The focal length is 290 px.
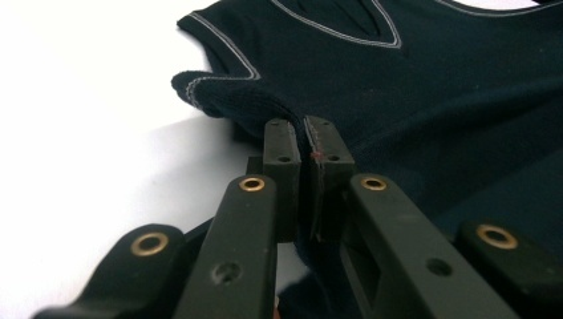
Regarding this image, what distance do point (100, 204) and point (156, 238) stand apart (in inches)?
4.96

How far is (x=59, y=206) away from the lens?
0.16m

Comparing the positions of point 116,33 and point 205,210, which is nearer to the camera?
point 205,210

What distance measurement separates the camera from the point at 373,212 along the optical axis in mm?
68

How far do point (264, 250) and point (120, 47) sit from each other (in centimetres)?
27.2

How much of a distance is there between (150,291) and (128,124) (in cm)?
18.0

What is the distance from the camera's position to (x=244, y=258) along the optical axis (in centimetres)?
5.4

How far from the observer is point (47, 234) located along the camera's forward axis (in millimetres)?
149

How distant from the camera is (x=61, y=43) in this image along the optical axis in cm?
24.9

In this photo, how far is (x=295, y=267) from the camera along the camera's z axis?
0.15 meters

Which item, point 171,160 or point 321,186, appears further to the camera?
point 171,160

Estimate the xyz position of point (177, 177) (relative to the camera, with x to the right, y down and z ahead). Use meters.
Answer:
(-0.065, 0.012, 0.181)

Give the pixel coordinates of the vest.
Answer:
(430,85)

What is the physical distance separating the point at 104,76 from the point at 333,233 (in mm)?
229

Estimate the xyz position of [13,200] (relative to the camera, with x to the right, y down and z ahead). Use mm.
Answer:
(-148, 23, 158)

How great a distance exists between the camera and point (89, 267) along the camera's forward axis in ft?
0.47

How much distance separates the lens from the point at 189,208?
17.0cm

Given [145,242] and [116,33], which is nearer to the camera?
[145,242]
